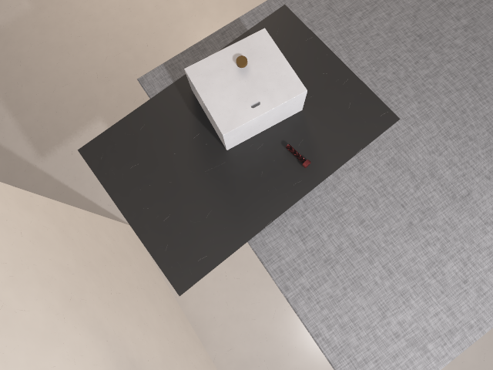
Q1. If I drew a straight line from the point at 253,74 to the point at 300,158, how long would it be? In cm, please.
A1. Approx. 17.0 centimeters.

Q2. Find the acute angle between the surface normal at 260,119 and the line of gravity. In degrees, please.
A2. Approx. 89 deg.

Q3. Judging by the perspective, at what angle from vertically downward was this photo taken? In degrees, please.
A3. Approx. 14 deg.

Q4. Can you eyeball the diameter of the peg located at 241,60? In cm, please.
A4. Approx. 2.0 centimeters.

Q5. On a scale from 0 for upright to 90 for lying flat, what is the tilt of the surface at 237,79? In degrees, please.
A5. Approx. 90 deg.

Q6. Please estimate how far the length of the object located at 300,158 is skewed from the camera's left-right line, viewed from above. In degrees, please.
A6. Approx. 46 deg.

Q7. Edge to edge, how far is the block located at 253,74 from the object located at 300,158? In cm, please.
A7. Approx. 4.9 centimeters.

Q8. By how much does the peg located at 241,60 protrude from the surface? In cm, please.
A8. Approx. 0.7 centimeters.

